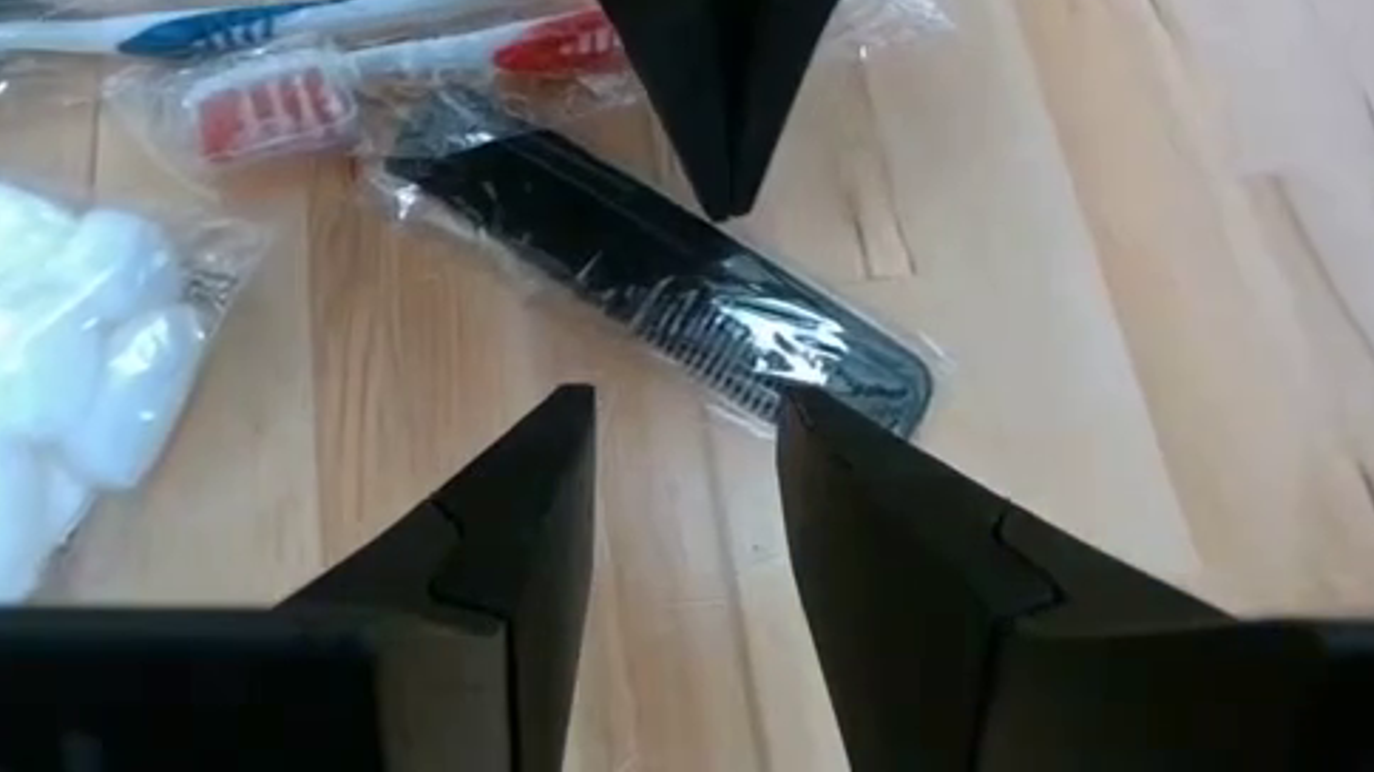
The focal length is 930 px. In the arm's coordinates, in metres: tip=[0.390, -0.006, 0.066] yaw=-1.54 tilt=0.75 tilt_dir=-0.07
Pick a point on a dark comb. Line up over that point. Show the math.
Dark comb: at (731, 316)
Going straight down, the gripper lands at: (620, 509)
Error right in the image ≈ 0.024 m
Error up in the image ≈ 0.040 m
Image right, in the arm's axes = (cos(yaw), sin(yaw)) = (cos(-1.54), sin(-1.54)) = (0.031, -1.000)
Image up, in the arm's axes = (-sin(yaw), cos(yaw)) = (1.000, 0.031)
Move = error right × image right + error up × image up = 0.024 × (0.031, -1.000) + 0.040 × (1.000, 0.031) = (0.041, -0.023) m
Target = tip + move = (0.390, -0.006) + (0.041, -0.023) = (0.431, -0.029) m
Distance to move = √(0.041² + (-0.023)²) = 0.047 m
Lined up already (within 0.02 m)? 0.047 ≥ 0.02, so no
